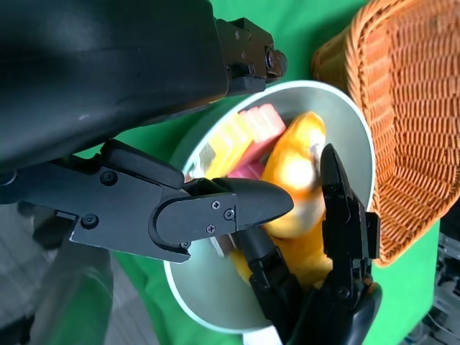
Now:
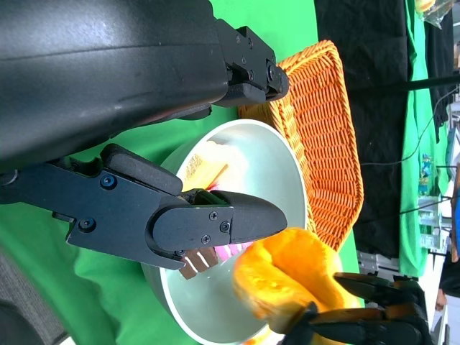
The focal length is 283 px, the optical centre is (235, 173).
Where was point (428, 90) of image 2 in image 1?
out of view
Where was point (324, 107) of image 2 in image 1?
[437, 63]
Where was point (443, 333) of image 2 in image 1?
out of view
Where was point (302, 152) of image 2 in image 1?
[390, 120]
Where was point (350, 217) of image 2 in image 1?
[436, 209]
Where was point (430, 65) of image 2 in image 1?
out of view
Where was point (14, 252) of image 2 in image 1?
hidden
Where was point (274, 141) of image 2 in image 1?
[343, 112]
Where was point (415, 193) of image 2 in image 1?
out of view
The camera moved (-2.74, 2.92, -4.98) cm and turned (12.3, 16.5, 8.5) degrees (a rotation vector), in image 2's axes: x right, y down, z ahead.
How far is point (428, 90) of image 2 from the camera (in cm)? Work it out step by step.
In image 1: out of view, so can't triangulate
Depth by eye ≈ 88.3 cm
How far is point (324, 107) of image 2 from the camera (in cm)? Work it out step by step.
In image 1: (437, 63)
Lens distortion: too large to triangulate
Depth by eye ≈ 45.5 cm
